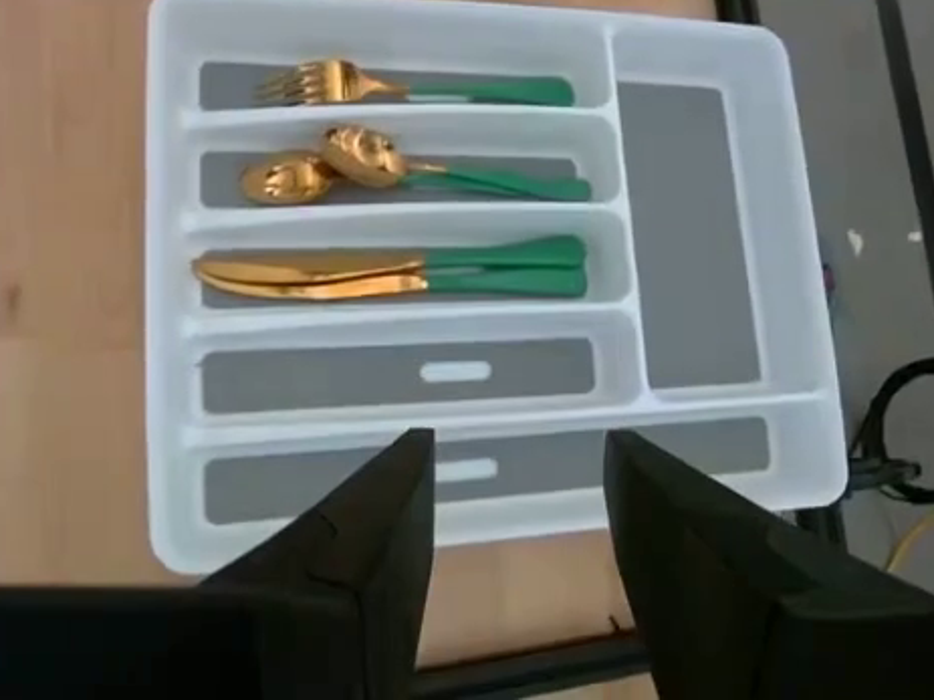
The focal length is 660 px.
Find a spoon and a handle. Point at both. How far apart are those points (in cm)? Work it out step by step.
Spoon: pixel (285, 182), depth ≈ 37.9 cm
Handle: pixel (527, 283), depth ≈ 39.8 cm
Gap in the image plane ≈ 15.3 cm
Depth gap = 39.8 − 37.9 = 1.9 cm
Total distance = √(gap in the image plane² + depth gap²) = √(15.3² + 1.9²) = 15.4 cm
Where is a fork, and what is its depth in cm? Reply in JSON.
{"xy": [321, 83], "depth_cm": 37.7}
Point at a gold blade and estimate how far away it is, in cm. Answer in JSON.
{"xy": [398, 283], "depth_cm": 38.5}
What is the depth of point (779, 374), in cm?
41.9
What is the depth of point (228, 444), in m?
0.35
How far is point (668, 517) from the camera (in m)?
0.08
